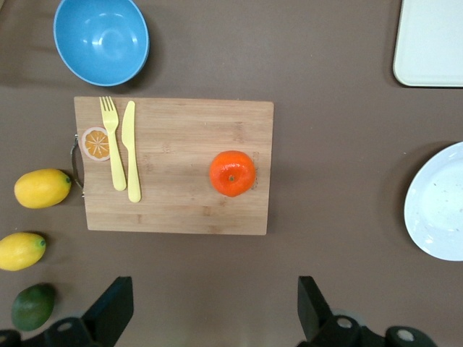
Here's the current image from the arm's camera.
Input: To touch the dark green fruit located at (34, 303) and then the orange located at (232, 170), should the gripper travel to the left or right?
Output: right
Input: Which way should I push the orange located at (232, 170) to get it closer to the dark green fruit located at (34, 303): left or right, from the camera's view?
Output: left
